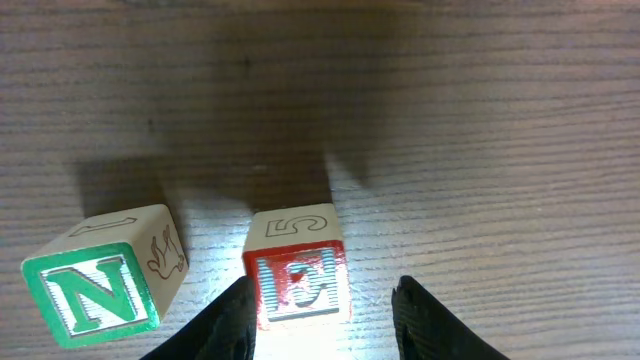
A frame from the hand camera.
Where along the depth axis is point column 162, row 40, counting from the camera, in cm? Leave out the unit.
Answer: 10.3
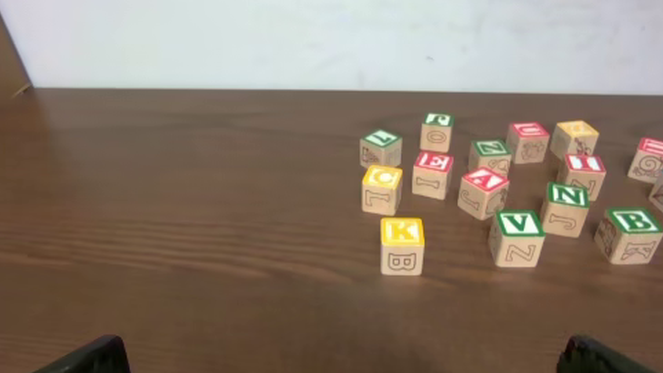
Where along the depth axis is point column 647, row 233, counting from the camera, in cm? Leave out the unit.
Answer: 30.8
